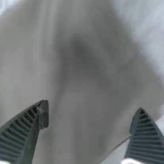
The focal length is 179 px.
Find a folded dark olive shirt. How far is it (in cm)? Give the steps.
Location: (61, 48)
Edges: (2, 14), (105, 156)
Span in the image = √((105 - 2)² + (156 - 14)²) = 175 px
Actual span ≈ 17.2 cm
Distance from the camera = focal length · actual span / span in the image = 179 · 17.2 / 175 = 17.6 cm
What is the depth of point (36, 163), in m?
0.18
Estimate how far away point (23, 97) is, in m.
0.17
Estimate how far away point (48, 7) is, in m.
0.16
